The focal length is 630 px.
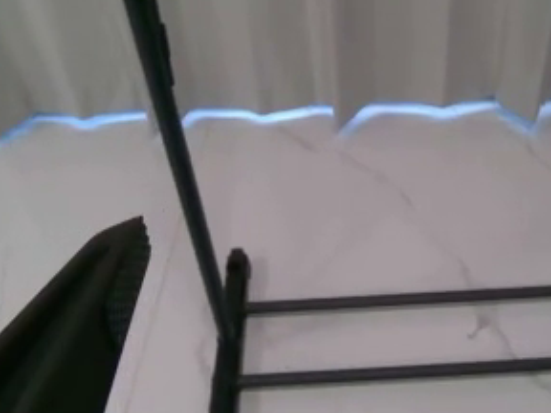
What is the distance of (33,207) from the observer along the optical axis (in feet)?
4.226

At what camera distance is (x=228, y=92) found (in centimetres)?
145.0

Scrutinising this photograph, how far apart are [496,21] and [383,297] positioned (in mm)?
681

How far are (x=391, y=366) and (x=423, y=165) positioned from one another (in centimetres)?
51.6

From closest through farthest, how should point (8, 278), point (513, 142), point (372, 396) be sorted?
1. point (372, 396)
2. point (8, 278)
3. point (513, 142)

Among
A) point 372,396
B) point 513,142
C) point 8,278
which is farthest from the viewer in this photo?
point 513,142

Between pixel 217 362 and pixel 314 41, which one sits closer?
pixel 217 362

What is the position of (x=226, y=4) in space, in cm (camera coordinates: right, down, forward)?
(-9.3, -41.6, 132.6)

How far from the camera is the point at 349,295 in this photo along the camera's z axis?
3.317 feet

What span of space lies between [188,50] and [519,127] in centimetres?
74.9

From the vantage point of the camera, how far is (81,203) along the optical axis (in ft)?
4.194

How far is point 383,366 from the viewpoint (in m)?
0.894

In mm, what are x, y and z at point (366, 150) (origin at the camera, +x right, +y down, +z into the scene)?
(202, -119, 1326)

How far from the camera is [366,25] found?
1303 mm

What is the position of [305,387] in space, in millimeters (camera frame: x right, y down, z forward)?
(47, 264, 880)

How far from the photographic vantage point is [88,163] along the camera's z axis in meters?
1.391

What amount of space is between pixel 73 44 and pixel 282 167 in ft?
1.725

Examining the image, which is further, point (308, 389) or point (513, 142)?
point (513, 142)

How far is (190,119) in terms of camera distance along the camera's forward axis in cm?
146.0

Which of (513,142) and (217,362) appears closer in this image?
(217,362)

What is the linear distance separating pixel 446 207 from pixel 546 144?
0.315 metres

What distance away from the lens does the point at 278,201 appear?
1221 mm

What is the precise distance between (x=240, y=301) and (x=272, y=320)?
0.198 ft
